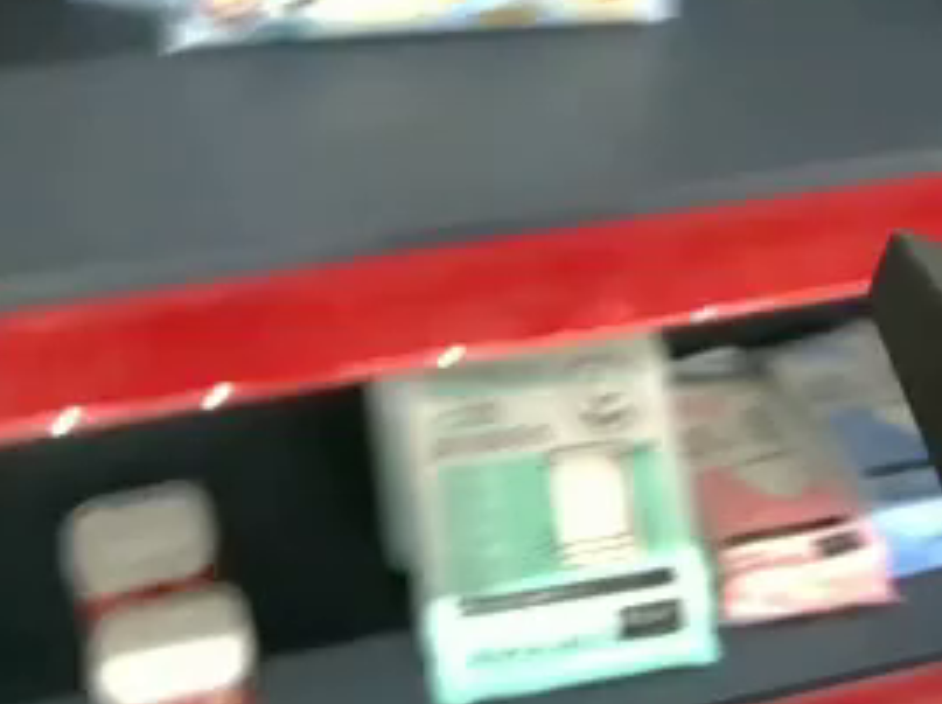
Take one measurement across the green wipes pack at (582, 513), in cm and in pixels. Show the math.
Real size ≈ 18.4 cm
Opposite edges: (396, 548), (686, 495)
Size in pixels = sqrt((686 - 396)^2 + (548 - 495)^2) = 295 px
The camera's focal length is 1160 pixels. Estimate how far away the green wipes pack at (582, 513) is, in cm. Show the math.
Depth = focal length * real size / size in pixels = 1160 * 18.4 / 295 = 72.4 cm
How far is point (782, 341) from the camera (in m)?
0.879
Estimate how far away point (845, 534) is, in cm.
75.1
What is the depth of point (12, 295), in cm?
35.2
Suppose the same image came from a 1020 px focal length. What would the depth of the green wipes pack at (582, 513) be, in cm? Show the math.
Depth = focal length * real size / size in pixels = 1020 * 18.4 / 295 = 63.6 cm
